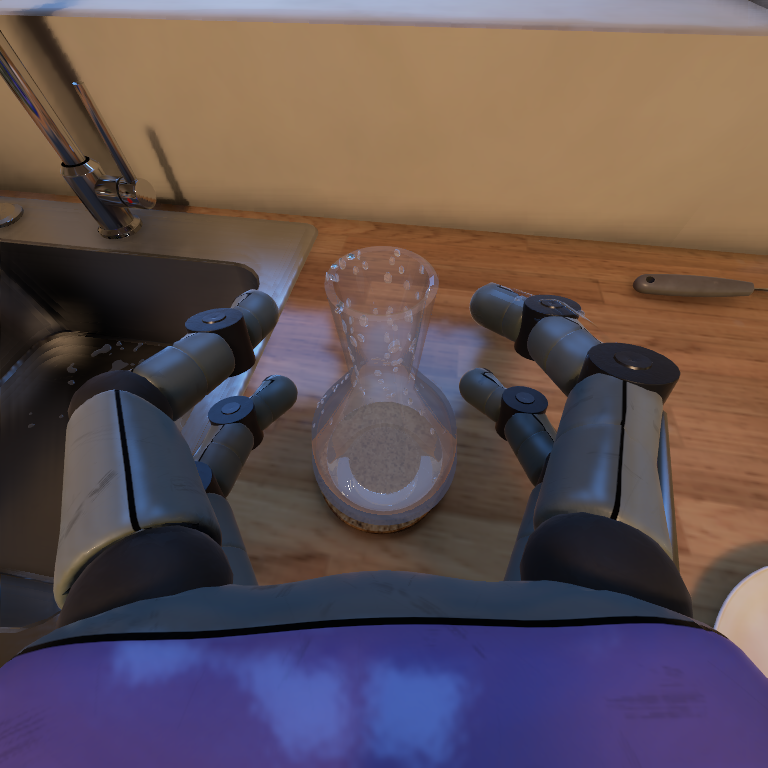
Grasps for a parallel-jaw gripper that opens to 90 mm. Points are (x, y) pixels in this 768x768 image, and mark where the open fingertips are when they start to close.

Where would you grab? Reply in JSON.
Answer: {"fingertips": [[324, 309], [378, 331]]}

